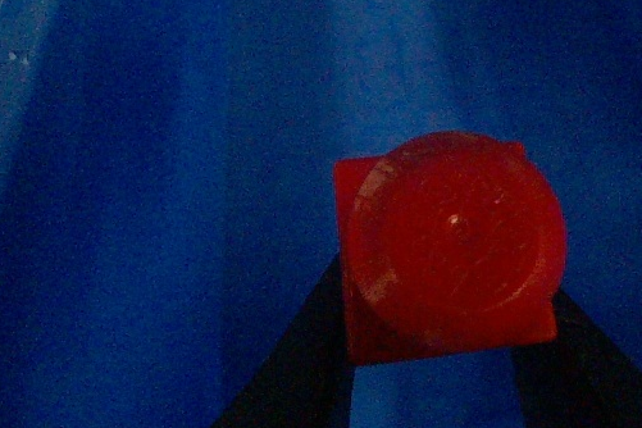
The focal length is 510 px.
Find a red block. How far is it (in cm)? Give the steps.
Position in the image: (455, 237)
Edge pixels: (440, 132), (463, 351)
Size in the image = sqrt((463 - 440)^2 + (351 - 132)^2) = 220 px
Actual size ≈ 3.2 cm
Depth = focal length * actual size / size in the image = 510 * 3.2 / 220 = 7.4 cm
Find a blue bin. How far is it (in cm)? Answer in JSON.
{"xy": [236, 14], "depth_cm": 37.3}
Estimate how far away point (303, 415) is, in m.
0.062
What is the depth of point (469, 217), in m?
0.070
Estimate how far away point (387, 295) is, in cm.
6.6
